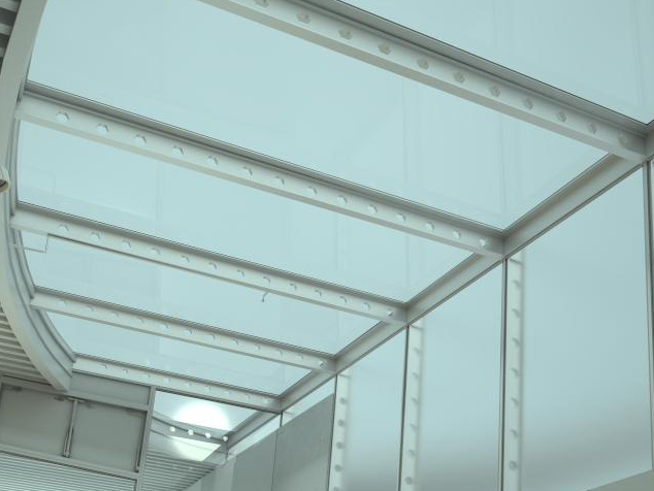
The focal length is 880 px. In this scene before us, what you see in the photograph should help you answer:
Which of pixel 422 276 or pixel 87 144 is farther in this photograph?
pixel 422 276

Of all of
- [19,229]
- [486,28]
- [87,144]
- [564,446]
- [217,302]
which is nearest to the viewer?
[486,28]

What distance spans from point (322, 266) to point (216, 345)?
6.83 ft

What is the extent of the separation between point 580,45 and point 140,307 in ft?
18.6

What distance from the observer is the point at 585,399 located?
693 centimetres

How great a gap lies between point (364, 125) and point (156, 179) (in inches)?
76.2

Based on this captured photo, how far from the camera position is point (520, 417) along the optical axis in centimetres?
758

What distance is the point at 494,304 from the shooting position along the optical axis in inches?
338

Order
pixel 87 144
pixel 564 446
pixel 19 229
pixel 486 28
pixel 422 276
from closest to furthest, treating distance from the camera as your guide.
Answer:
pixel 486 28 < pixel 564 446 < pixel 87 144 < pixel 19 229 < pixel 422 276

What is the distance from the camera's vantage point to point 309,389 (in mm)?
11902

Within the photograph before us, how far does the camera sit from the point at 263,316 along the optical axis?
10420 millimetres

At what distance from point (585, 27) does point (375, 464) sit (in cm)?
497

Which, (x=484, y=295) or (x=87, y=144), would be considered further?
(x=484, y=295)

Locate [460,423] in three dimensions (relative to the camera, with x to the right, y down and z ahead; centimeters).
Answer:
(129, 167, 837)

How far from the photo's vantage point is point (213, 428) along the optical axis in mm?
12037

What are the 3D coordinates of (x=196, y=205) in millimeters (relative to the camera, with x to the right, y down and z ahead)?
(-1201, -345, 8416)

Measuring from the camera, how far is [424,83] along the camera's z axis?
21.7ft

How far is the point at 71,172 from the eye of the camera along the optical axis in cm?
801

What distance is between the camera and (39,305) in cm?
988

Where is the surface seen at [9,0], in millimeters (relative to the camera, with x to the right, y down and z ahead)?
(-1862, -1379, 5636)

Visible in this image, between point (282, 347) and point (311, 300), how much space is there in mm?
1755

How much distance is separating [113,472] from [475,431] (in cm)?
523
